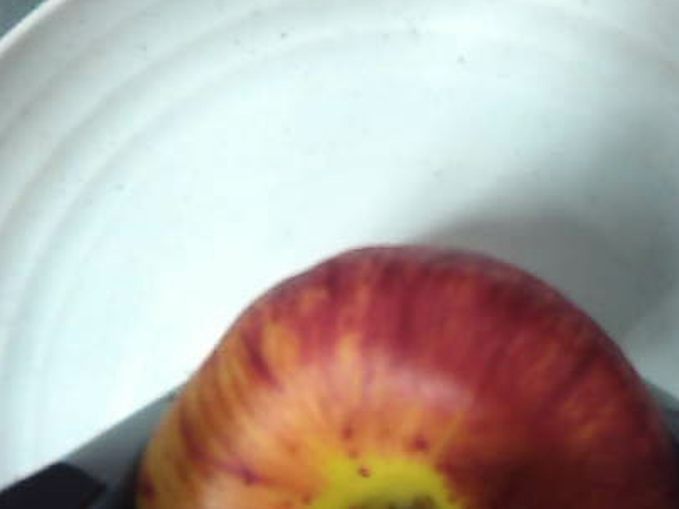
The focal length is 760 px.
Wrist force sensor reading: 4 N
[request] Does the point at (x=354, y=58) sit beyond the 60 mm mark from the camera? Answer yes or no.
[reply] Yes.
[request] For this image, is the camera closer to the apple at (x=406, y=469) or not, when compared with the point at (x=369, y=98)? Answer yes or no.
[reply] Yes.
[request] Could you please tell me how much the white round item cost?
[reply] I'm sorry, but the price can't be told from the photo.
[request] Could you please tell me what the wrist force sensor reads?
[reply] It reads 4 N.
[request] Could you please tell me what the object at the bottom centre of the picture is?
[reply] It is an apple.
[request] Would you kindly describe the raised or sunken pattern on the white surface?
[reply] The white surface has curved, concentric ridges near its edge.
